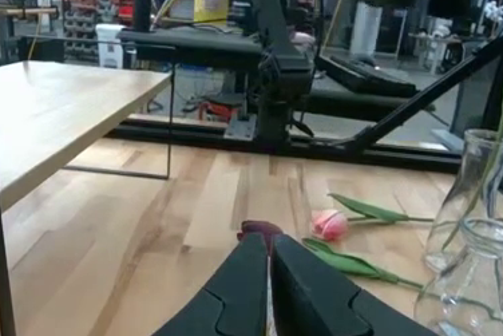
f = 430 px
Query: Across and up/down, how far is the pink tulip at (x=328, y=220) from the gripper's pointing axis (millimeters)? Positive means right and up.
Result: 98, -155
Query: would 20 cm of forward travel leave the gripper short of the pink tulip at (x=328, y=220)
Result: yep
